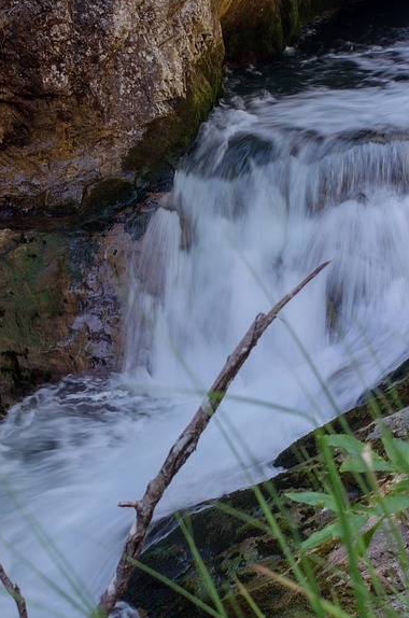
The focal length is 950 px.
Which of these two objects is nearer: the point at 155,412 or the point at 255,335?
the point at 255,335

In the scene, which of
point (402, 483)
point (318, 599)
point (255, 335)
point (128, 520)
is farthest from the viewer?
point (128, 520)

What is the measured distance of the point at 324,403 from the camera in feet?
16.4

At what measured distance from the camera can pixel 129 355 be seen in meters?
5.69

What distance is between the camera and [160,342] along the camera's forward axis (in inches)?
225

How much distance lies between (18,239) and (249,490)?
2382mm

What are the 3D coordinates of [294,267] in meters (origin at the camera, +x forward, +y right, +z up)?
(5.91, 0.56, 0.26)

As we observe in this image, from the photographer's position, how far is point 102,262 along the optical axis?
581cm

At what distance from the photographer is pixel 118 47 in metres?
6.15

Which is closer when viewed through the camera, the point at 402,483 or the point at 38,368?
the point at 402,483

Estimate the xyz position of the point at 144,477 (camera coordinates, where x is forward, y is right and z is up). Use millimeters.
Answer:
(4703, -288, -816)

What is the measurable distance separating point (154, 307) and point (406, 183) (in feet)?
5.85

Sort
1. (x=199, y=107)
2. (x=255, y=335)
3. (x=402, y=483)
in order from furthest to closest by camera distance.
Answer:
(x=199, y=107) → (x=255, y=335) → (x=402, y=483)

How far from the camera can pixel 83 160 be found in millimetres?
6180

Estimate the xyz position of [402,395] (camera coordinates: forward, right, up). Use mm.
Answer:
(4302, 898, -391)

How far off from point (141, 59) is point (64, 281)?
1674 millimetres

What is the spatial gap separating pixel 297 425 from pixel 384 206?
179 centimetres

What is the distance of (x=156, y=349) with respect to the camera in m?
5.72

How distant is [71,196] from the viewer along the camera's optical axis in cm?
613

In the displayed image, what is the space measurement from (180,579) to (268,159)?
11.0ft

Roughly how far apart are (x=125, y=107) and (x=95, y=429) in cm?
224

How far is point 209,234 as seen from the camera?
6119 millimetres
